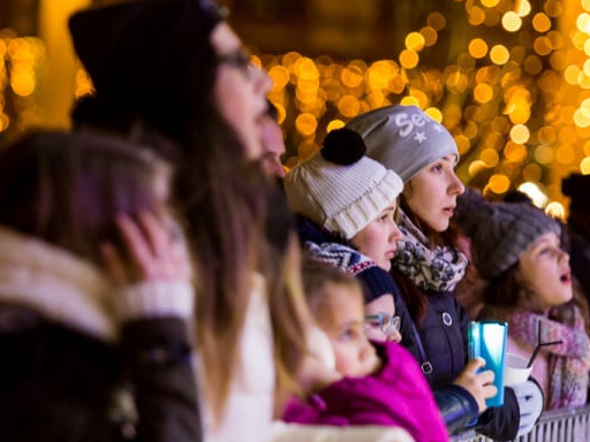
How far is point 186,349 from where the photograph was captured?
12.1 ft

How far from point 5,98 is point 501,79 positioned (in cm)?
2738

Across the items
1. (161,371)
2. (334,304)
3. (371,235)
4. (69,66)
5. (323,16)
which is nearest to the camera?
(161,371)

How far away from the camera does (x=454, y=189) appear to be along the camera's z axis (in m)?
7.84

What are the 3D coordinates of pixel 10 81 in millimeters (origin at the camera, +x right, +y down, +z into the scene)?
(-5050, -2490, 46587)

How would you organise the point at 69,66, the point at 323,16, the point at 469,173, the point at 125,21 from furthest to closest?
the point at 323,16, the point at 69,66, the point at 469,173, the point at 125,21

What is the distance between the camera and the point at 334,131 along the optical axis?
23.9ft

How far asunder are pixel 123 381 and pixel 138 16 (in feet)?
2.71

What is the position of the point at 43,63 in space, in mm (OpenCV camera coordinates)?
(-2764, -1727, 28770)

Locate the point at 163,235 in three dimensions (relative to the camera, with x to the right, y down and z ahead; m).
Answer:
(-0.19, 0.02, 3.76)

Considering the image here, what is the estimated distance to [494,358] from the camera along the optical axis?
6464mm

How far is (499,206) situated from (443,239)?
0.83 metres

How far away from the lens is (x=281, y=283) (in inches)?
173

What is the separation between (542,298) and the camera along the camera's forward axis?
849 cm

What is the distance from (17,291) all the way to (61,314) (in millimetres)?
72

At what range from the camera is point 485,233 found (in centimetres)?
871

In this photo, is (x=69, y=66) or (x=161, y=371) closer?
(x=161, y=371)

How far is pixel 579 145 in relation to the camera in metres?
26.3

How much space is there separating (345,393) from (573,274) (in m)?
5.40

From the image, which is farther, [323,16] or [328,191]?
[323,16]

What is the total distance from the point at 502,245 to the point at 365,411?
3.64 meters

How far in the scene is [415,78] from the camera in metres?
32.7

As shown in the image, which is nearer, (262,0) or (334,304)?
(334,304)
